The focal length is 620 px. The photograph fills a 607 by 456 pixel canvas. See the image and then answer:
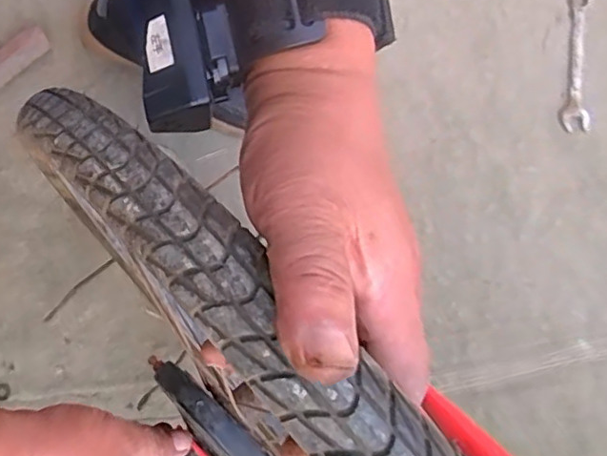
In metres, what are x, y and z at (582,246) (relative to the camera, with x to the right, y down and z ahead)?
(0.324, 0.021, 0.854)

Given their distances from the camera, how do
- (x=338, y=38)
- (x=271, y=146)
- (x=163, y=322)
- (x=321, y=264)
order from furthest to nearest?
(x=163, y=322)
(x=338, y=38)
(x=271, y=146)
(x=321, y=264)

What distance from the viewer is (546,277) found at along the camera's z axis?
0.835 m

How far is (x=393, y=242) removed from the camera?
9.03 inches

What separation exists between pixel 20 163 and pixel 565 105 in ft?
2.254

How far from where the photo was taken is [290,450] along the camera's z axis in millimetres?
265

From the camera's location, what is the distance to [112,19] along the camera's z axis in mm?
655

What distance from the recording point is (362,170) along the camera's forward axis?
0.229 metres

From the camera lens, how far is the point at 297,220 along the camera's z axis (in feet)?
0.662

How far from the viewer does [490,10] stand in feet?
2.970

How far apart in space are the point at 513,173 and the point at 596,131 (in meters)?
0.112

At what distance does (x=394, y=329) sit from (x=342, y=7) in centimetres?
12.1

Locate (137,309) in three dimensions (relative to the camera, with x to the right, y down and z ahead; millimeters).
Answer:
(-197, 97, 713)

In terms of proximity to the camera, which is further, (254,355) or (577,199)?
(577,199)

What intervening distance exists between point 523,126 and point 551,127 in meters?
0.033

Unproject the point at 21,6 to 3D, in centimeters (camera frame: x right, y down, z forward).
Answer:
(-35.2, -28.0, 71.6)

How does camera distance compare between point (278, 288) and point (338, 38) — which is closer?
point (278, 288)

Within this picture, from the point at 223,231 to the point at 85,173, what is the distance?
6.8 cm

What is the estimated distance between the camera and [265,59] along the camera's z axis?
0.808 feet

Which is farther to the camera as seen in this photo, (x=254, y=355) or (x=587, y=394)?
(x=587, y=394)

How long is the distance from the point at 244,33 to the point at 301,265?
11.1 cm

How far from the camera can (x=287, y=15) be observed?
0.240 meters

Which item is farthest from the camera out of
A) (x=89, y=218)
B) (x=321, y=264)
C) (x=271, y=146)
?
(x=89, y=218)
